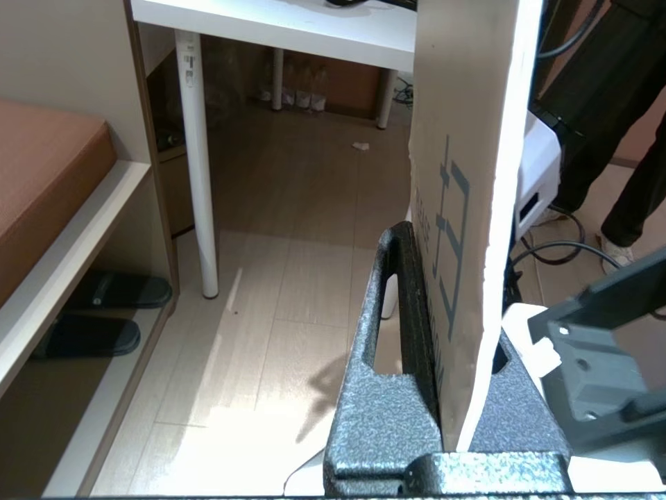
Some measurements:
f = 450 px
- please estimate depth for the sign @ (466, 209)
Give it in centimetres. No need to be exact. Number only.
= 7
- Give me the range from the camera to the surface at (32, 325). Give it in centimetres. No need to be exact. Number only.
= 61
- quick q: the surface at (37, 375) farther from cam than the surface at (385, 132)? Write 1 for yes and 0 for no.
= 0
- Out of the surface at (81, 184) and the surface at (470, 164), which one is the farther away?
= surface at (81, 184)
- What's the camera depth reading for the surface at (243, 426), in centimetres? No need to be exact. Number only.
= 97
